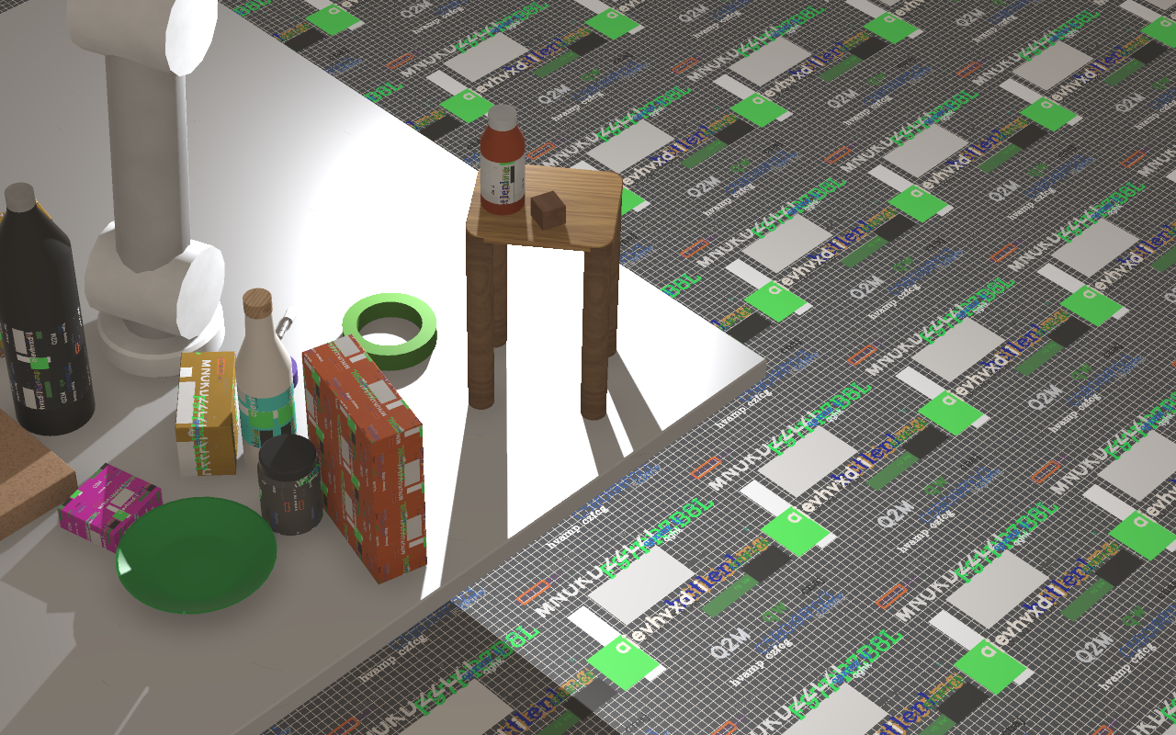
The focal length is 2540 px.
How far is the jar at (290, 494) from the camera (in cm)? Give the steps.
Actual size ≈ 10.9 cm
Edges: (286, 434), (293, 534)
Apparent size = √((293 − 286)² + (534 − 434)²) = 100 px
Depth = focal length × actual size ÷ apparent size = 2540 × 10.9 ÷ 100 = 276.9 cm
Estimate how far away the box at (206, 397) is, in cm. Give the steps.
Actual size ≈ 13.9 cm
Edges: (205, 352), (209, 475)
Apparent size = √((209 − 205)² + (475 − 352)²) = 123 px
Depth = focal length × actual size ÷ apparent size = 2540 × 13.9 ÷ 123 = 287.0 cm
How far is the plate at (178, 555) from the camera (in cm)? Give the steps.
Actual size ≈ 16.6 cm
Edges: (116, 555), (276, 555)
Apparent size = 276 − 116 = 160 px
Depth = focal length × actual size ÷ apparent size = 2540 × 16.6 ÷ 160 = 263.5 cm
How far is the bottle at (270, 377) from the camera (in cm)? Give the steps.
Actual size ≈ 6.0 cm
Edges: (236, 381), (293, 376)
Apparent size = √((293 − 236)² + (381 − 376)²) = 57 px
Depth = focal length × actual size ÷ apparent size = 2540 × 6.0 ÷ 57 = 267.4 cm
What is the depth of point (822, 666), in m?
3.468
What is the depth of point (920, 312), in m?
4.011
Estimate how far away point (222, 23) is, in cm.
339.5
